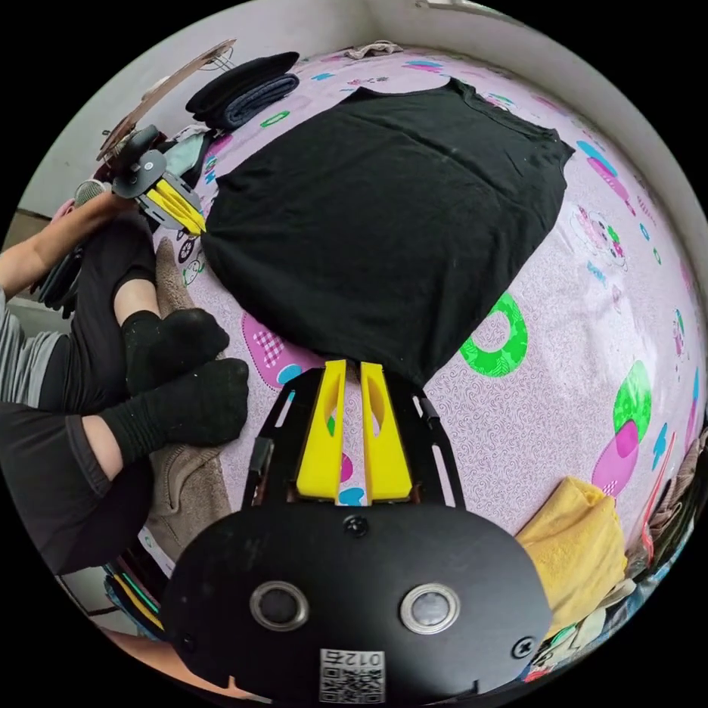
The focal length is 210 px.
the point at (226, 270) observed depth ... 446 mm
the point at (246, 323) distance to camera ... 424 mm
depth to the point at (312, 318) ... 388 mm
